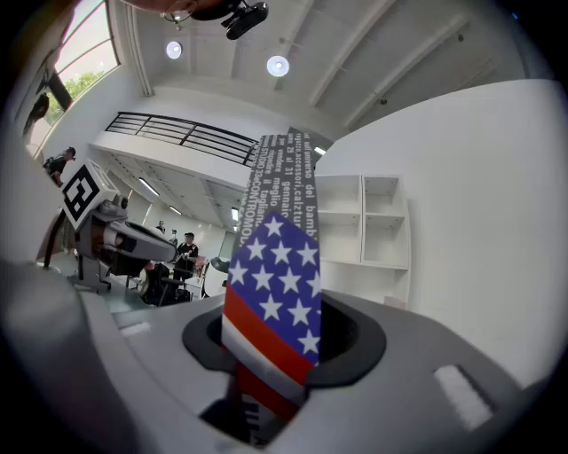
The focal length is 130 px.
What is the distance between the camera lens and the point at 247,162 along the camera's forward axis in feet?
9.057

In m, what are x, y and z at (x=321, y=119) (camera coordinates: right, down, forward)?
(1.141, -3.299, 3.470)

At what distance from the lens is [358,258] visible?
2.357 ft

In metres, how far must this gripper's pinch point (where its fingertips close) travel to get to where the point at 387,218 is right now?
0.928

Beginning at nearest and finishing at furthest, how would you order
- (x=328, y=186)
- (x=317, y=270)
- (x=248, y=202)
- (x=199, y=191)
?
(x=317, y=270) < (x=248, y=202) < (x=328, y=186) < (x=199, y=191)

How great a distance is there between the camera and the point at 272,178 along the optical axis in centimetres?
9.3

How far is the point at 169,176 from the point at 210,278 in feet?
11.224

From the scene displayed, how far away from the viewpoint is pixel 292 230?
74 mm

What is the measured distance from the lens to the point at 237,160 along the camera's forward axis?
8.995 feet

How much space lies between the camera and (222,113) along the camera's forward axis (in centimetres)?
277.6

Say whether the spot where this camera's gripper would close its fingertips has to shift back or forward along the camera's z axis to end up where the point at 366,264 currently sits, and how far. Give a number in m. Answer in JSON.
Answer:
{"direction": "forward", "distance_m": 0.576}

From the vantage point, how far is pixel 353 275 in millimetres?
1110

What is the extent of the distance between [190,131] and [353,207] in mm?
3766

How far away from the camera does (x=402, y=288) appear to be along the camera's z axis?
1.954 ft

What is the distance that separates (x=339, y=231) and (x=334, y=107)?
4.474 meters

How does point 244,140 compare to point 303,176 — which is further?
point 244,140

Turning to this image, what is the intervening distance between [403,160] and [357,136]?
4.094 ft

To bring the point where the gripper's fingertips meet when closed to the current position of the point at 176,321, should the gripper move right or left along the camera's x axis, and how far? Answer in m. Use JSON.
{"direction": "left", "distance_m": 0.043}

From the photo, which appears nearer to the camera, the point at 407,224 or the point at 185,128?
the point at 407,224

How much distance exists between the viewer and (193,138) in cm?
249.8

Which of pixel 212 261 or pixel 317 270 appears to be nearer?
pixel 317 270

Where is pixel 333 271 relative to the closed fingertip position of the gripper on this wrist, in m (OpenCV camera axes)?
(0.524, 0.452, 1.244)

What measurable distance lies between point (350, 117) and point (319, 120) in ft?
3.581

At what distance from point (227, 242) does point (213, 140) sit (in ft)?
15.463

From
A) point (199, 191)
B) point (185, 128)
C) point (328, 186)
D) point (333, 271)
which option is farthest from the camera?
point (199, 191)

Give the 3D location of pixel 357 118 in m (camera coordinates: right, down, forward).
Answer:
(2.336, -3.458, 3.354)

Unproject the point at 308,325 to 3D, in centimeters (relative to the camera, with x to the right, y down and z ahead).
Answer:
(1.1, 4.6, 5.2)
